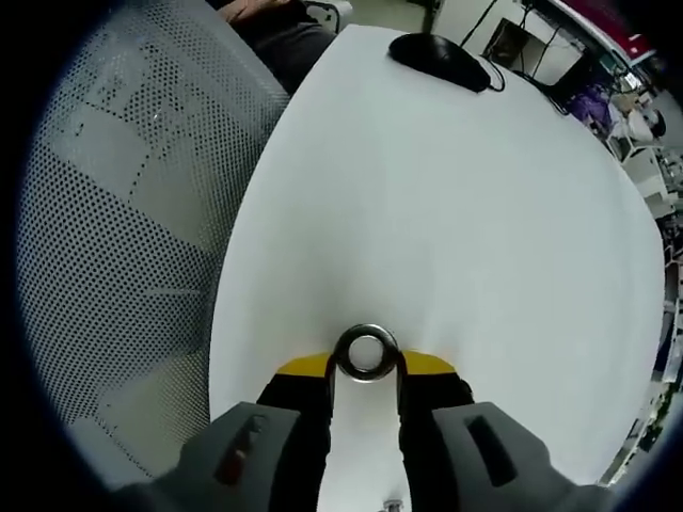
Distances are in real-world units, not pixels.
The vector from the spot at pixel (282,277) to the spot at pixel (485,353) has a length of 6in.
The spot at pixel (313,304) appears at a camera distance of 5in.
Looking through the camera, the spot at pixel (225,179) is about 6in away.
